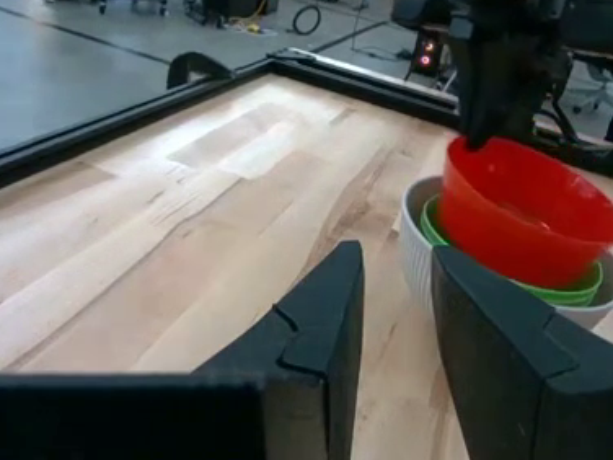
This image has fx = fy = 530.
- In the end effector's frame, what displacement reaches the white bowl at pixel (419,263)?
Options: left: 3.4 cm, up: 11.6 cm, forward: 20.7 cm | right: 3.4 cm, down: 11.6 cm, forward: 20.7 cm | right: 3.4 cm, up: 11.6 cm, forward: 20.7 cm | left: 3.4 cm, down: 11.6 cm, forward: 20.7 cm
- right: 3.4 cm, down: 11.6 cm, forward: 20.7 cm
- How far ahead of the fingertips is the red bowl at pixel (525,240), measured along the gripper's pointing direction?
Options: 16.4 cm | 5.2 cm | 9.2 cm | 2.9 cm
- 16.4 cm
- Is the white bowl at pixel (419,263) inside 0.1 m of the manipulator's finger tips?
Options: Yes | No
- No
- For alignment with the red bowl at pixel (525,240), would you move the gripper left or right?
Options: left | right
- right
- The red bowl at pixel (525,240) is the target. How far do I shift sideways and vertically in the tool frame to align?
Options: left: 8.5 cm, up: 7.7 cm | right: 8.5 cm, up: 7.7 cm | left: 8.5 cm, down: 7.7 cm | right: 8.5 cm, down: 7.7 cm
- right: 8.5 cm, down: 7.7 cm
